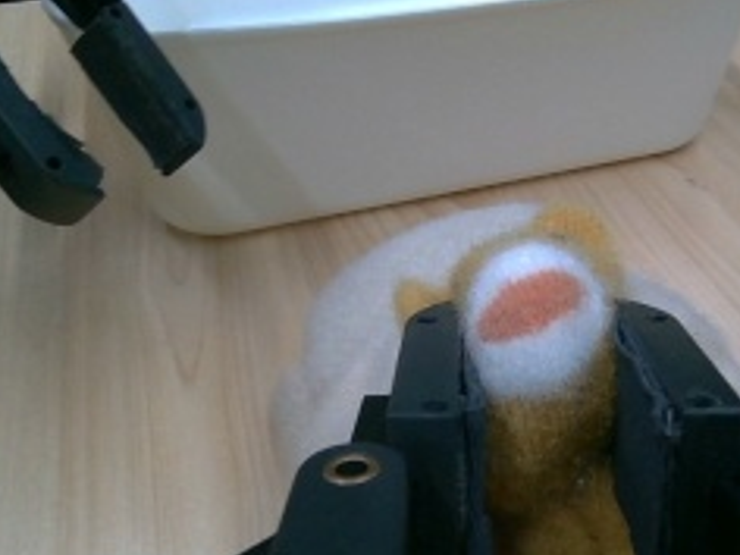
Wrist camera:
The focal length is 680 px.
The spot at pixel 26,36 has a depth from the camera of 415 mm.
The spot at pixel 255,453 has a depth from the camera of 228 mm.
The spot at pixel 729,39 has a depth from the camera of 265 mm.
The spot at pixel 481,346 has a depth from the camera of 84 mm.
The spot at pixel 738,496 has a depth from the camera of 63 mm.
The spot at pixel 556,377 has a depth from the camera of 80 mm.
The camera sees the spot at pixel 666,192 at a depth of 297 mm.
